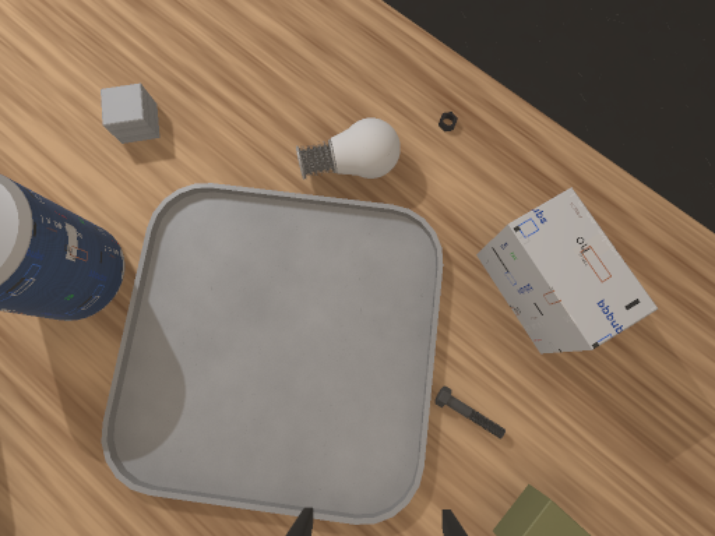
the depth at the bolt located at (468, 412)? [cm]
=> 32.4 centimeters
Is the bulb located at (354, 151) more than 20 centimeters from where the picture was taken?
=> yep
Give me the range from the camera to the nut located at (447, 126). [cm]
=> 37.1 centimeters
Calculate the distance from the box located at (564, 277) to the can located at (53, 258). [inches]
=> 11.5 inches
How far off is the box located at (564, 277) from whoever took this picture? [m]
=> 0.271 meters
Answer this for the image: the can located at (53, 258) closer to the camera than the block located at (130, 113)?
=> yep
